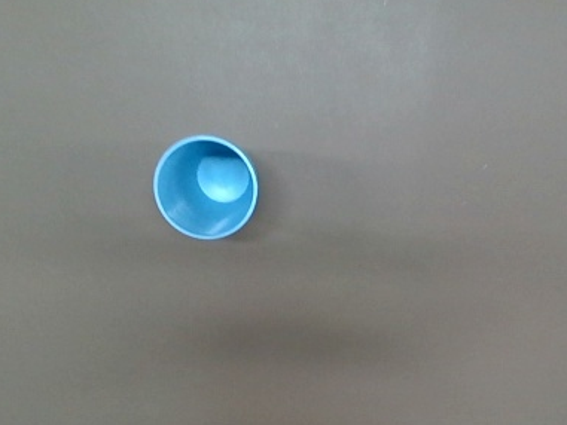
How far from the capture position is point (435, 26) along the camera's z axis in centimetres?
51.6

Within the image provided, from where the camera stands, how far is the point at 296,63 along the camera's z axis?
20.74 inches

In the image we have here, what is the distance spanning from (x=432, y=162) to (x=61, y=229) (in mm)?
352

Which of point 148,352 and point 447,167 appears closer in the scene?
point 447,167

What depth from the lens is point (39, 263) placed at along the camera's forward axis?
1.866 ft

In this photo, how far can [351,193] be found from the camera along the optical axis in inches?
21.56

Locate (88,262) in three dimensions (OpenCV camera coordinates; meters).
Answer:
(-0.184, 0.049, 0.567)

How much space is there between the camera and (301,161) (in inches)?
21.38

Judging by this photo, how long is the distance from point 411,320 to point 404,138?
0.593 feet

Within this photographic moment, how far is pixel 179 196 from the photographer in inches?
21.01

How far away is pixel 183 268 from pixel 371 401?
0.237 m

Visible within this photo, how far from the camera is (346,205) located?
55.0 centimetres

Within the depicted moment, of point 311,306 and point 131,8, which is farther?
point 311,306

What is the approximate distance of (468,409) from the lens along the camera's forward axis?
0.584 meters

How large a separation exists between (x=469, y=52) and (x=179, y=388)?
0.430 m

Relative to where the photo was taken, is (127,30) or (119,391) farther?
(119,391)

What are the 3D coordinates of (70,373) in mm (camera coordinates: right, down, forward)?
(-212, 163, 589)

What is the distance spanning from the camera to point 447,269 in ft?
1.831

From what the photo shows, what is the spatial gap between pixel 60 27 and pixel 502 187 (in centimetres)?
41.9

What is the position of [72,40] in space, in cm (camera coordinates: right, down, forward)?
(-17.8, -14.5, 53.0)

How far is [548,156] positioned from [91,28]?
0.426m
